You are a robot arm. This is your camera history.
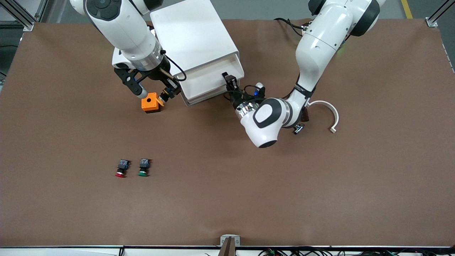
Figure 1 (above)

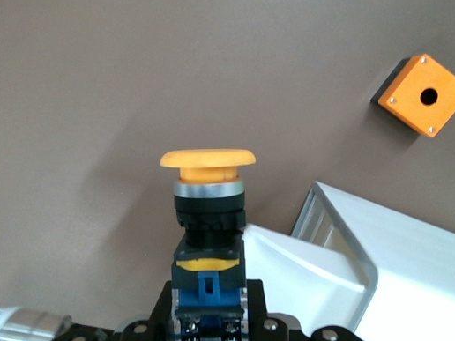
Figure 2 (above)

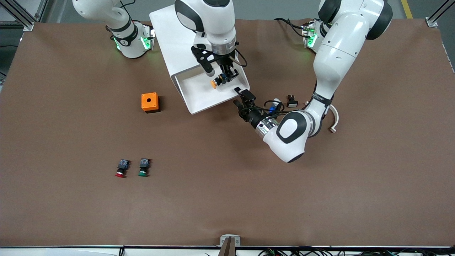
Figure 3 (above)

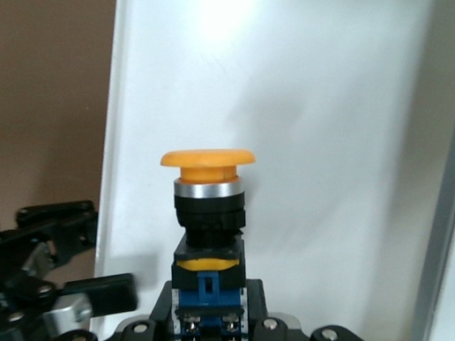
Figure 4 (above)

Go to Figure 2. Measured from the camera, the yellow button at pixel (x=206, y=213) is 13cm away.
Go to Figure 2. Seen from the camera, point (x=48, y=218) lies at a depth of 57cm.
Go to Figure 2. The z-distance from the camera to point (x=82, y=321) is 61cm.
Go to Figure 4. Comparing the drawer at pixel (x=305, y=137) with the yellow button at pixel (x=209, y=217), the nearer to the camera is the yellow button.
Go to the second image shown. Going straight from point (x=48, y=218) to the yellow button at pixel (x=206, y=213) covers 53cm.
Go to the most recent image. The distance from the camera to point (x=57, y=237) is 22cm.
